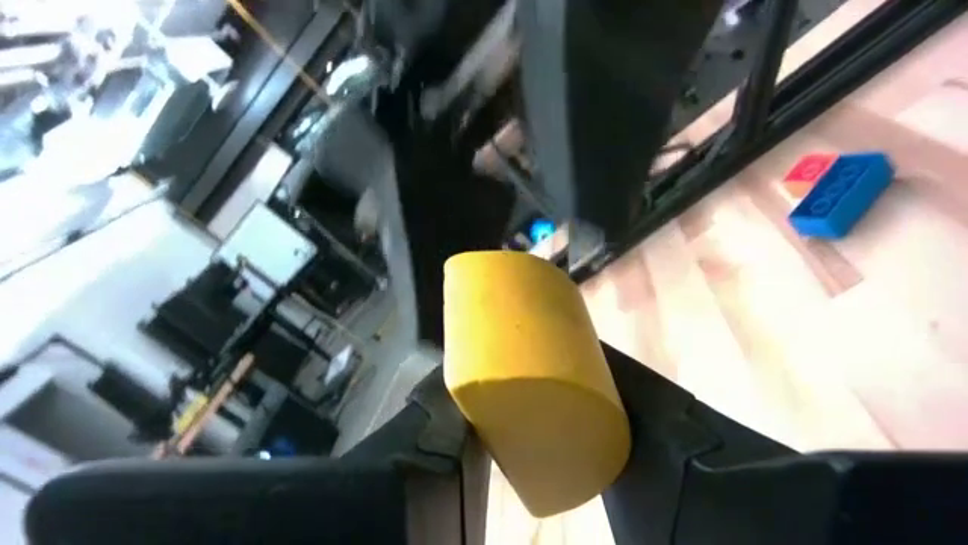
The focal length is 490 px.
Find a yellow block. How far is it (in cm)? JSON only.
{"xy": [530, 380], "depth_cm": 7.0}
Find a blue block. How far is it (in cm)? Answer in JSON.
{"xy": [832, 209], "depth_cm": 33.4}
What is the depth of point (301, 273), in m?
4.42
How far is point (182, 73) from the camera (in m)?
3.69
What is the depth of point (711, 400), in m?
0.33
